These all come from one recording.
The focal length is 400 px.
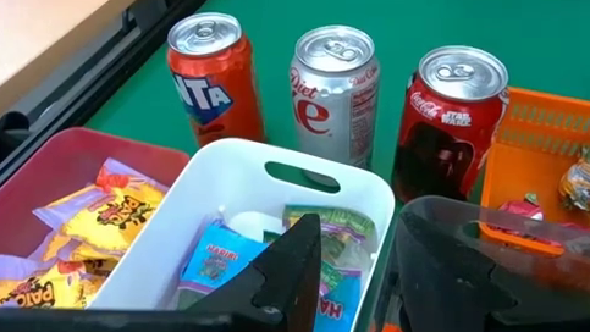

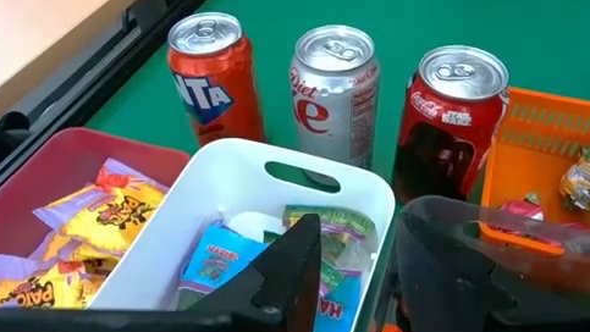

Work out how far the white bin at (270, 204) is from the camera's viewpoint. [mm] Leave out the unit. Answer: 308
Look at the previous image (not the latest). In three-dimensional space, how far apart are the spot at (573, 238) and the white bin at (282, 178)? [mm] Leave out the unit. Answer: 190
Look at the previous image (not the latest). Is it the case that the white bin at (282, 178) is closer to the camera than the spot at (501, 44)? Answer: Yes.
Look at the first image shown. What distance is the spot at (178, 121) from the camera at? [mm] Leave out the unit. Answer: 417
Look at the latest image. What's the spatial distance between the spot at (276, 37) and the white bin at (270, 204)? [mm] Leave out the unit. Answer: 277
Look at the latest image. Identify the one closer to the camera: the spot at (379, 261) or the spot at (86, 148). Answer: spot at (379, 261)
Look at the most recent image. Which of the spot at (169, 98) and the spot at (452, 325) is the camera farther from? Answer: spot at (169, 98)
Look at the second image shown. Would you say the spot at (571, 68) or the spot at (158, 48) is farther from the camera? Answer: spot at (158, 48)
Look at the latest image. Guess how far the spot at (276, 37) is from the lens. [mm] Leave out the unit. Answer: 505
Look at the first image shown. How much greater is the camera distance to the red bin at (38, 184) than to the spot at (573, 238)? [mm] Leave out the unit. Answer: 92
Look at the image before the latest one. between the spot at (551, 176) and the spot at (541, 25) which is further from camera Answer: spot at (541, 25)
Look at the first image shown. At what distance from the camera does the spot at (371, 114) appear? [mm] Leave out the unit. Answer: 290
